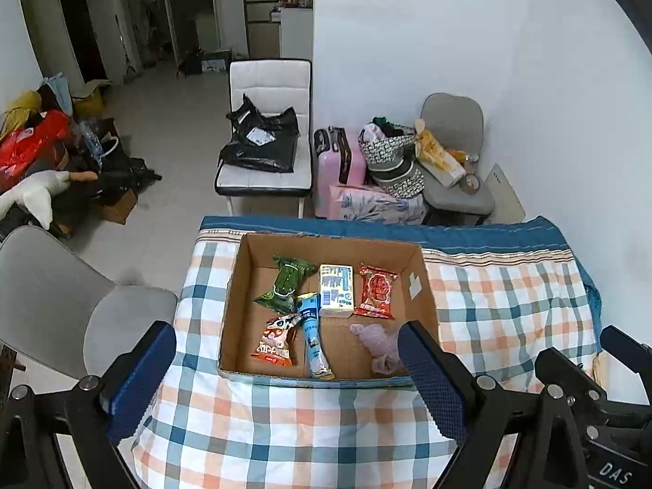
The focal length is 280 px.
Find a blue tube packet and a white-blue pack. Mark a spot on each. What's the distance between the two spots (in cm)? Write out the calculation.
Blue tube packet: at (313, 336), depth ≈ 46.1 cm
White-blue pack: at (336, 292), depth ≈ 49.3 cm
Offset in the image plane ≈ 8.3 cm
Depth offset = 49.3 - 46.1 = 3.2 cm
Distance = √(offset in the image plane² + depth offset²) = √(8.3² + 3.2²) = 8.9 cm
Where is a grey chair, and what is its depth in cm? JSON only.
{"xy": [52, 306], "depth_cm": 64.1}
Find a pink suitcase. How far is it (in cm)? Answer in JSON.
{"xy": [336, 169], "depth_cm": 122.8}
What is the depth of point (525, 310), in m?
0.474
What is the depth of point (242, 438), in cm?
37.2
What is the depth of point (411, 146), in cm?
119.6
